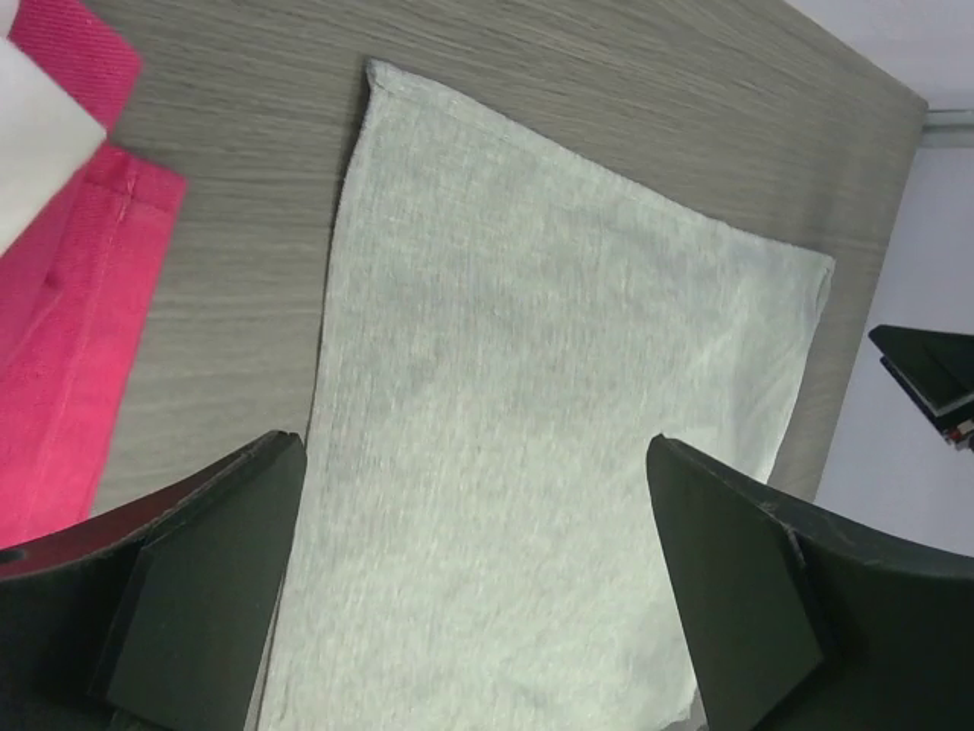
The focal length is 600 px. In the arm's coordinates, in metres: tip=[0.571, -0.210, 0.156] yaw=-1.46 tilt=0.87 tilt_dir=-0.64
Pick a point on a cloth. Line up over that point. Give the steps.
Cloth: at (63, 387)
Going straight down, the gripper lands at: (278, 342)
Error right in the picture ≈ -0.076 m
Error up in the picture ≈ -0.002 m
Picture right, in the arm's axes = (cos(yaw), sin(yaw)) = (cos(-1.46), sin(-1.46)) = (0.111, -0.994)
Picture up, in the arm's axes = (-sin(yaw), cos(yaw)) = (0.994, 0.111)
Move = error right × picture right + error up × picture up = -0.076 × (0.111, -0.994) + (-0.002) × (0.994, 0.111) = (-0.010, 0.075) m
Goal = tip + move = (0.571, -0.210) + (-0.010, 0.075) = (0.561, -0.135) m
Distance to move = √((-0.010)² + 0.075²) = 0.076 m
Lined up to begin with (within 0.02 m)? 0.076 ≥ 0.02, so no
